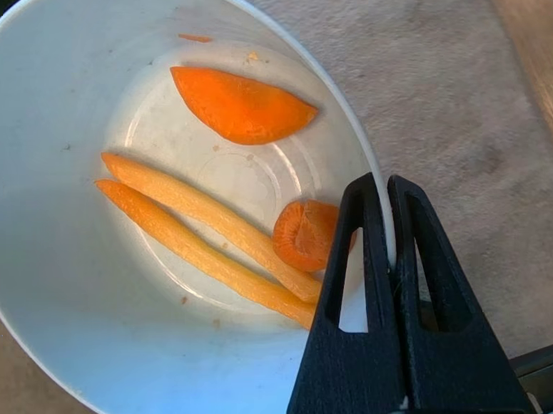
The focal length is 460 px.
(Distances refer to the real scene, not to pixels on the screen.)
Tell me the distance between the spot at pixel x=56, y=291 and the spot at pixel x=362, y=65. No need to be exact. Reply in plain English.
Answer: 64 centimetres or so.
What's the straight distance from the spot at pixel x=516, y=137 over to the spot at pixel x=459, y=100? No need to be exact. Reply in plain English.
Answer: Just about 11 centimetres.
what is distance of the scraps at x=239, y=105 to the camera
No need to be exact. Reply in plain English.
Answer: Roughly 14 centimetres from the viewpoint.
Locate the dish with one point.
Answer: x=53, y=246
